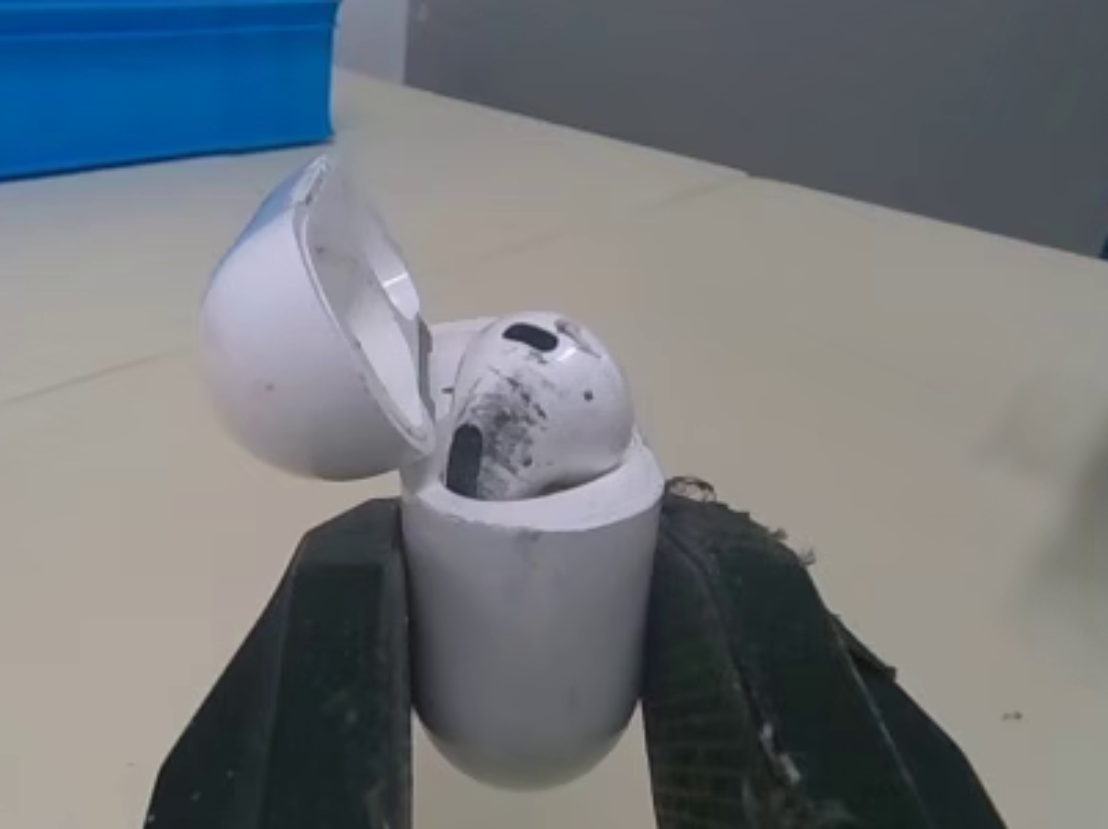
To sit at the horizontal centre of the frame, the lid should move right.
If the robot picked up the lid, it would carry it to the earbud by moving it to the right in the frame.
